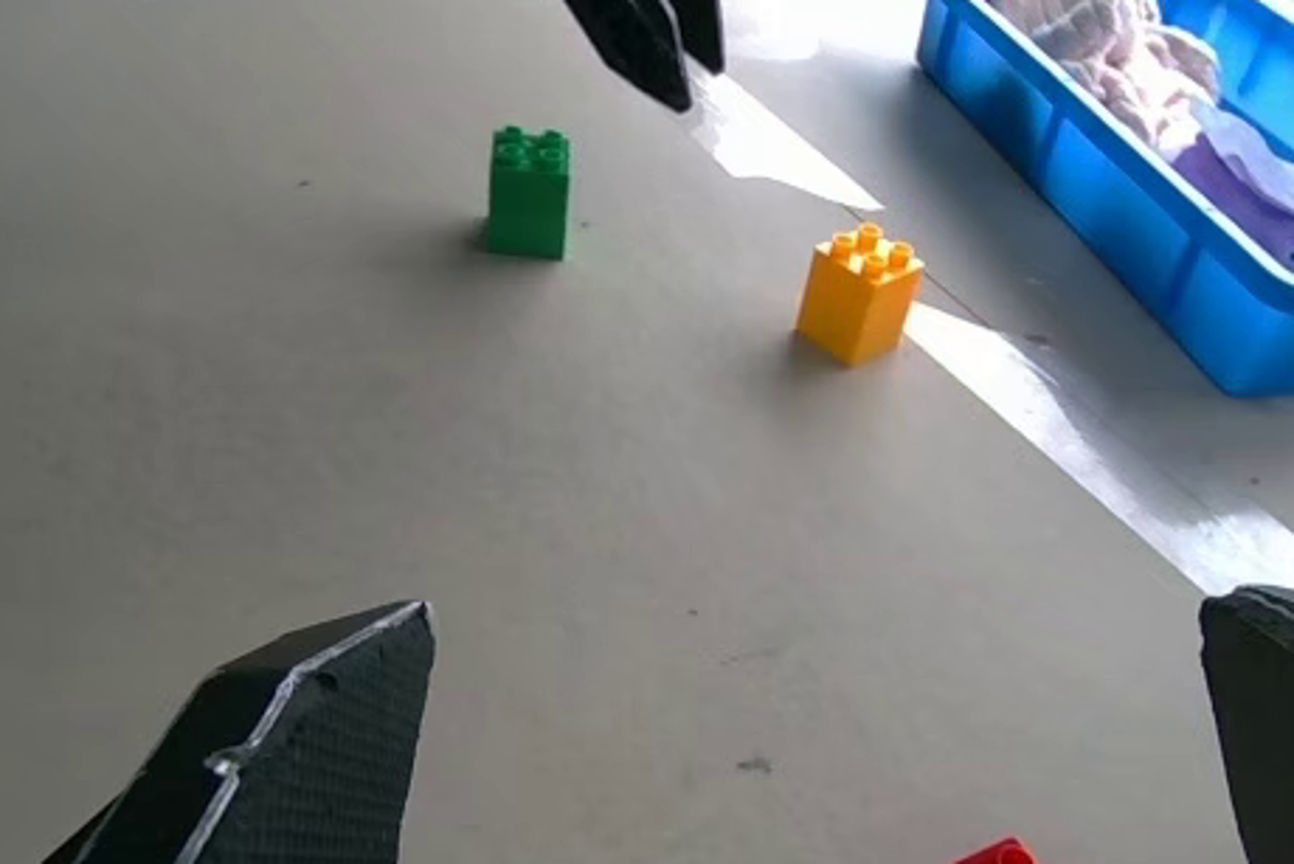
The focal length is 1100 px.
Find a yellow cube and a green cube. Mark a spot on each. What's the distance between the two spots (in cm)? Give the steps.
Yellow cube: at (865, 277), depth ≈ 38.3 cm
Green cube: at (533, 164), depth ≈ 40.5 cm
Offset in the image plane ≈ 12.9 cm
Depth offset = 40.5 − 38.3 = 2.2 cm
Total distance = √(offset in the image plane² + depth offset²) = √(12.9² + 2.2²) = 13.1 cm
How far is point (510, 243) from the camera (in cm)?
42.0
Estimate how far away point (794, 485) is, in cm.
35.4
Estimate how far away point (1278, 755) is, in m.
0.085
